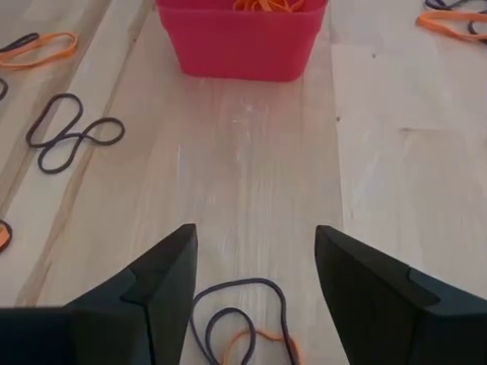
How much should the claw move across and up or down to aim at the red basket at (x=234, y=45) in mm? 6 mm left, 67 mm up.
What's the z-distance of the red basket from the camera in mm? 255 mm.
